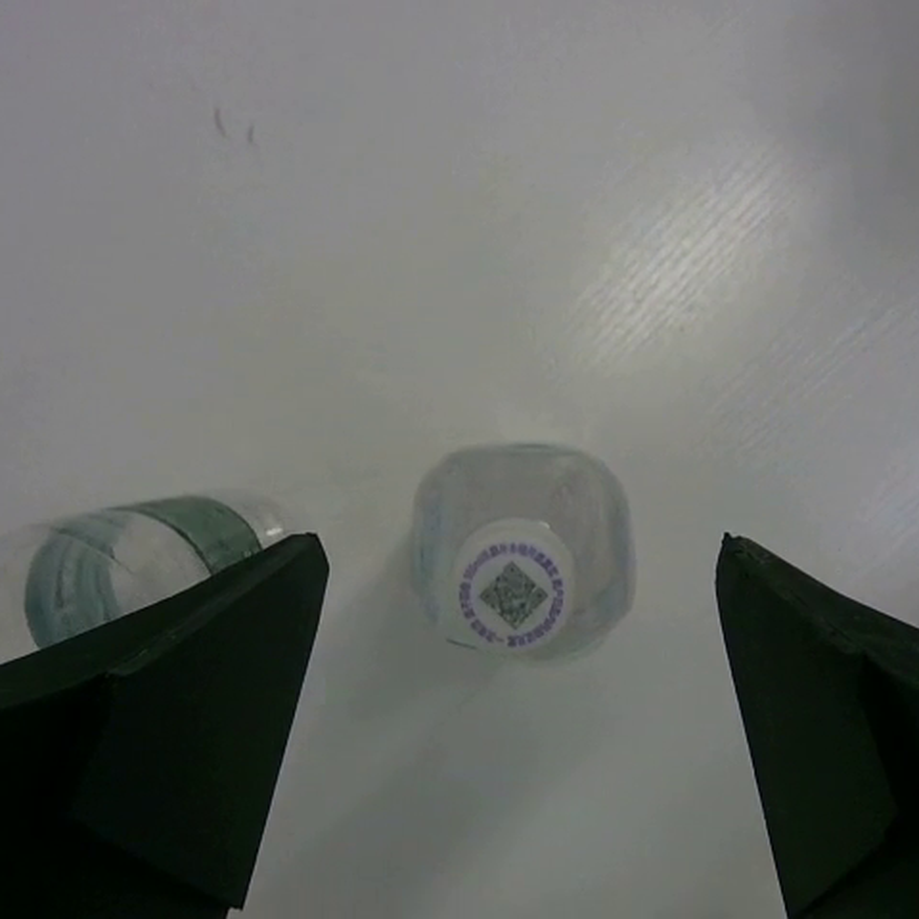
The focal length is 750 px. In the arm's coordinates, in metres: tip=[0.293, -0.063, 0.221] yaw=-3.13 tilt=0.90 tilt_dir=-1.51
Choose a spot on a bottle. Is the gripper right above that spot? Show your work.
Bottle: pixel (521, 525)
Where the gripper would land: (525, 542)
Error right in the picture ~ -0.001 m
Error up in the picture ~ 0.004 m
Picture right, in the arm's axes = (cos(yaw), sin(yaw)) = (cos(-3.13), sin(-3.13)) = (-1.000, -0.012)
Picture up, in the arm's axes = (-sin(yaw), cos(yaw)) = (0.012, -1.000)
Move = error right * picture right + error up * picture up = -0.001 * (-1.000, -0.012) + 0.004 * (0.012, -1.000) = (0.001, -0.004) m
Target = tip + move = (0.293, -0.063) + (0.001, -0.004) = (0.294, -0.067) m
Distance to move = sqrt(0.001**2 + (-0.004)**2) = 0.004 m
Lined up (within 0.02 m)? 0.004 < 0.02, so yes
